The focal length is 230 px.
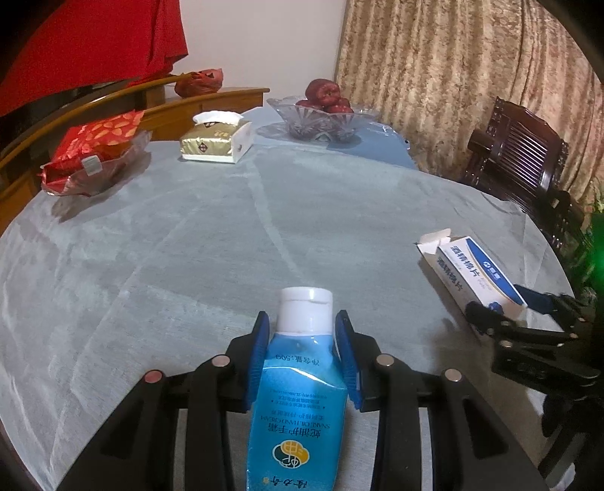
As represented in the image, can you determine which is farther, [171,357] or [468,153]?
[468,153]

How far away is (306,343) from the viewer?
9.3 cm

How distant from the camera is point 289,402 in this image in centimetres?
7.3

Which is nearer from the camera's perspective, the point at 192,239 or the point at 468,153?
the point at 192,239

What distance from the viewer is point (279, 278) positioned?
0.193m

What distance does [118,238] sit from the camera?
0.678ft

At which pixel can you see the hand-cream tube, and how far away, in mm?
(298,400), 74 mm

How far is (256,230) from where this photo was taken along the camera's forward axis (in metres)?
0.234

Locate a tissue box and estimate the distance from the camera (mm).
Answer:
[214,139], 330 mm

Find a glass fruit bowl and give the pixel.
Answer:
[321, 120]

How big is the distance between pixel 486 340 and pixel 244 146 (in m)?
0.446

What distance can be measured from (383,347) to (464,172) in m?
1.302

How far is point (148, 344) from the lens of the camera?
0.134 meters

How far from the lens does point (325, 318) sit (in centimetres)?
10.5

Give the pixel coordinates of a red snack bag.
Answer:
(94, 151)

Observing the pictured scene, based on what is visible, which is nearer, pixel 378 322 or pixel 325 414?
pixel 325 414

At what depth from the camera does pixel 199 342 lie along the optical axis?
0.472 ft

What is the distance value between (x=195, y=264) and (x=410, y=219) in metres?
0.257

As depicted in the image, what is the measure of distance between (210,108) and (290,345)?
1.193 m

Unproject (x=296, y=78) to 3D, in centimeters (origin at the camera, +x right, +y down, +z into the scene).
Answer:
(-4.6, -152.6, 154.7)

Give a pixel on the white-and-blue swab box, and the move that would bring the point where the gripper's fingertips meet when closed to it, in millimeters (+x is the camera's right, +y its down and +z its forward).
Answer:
(472, 270), offset (155, -23, 38)

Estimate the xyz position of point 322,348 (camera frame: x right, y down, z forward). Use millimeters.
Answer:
(9, 39, 93)

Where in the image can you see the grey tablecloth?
(188, 245)
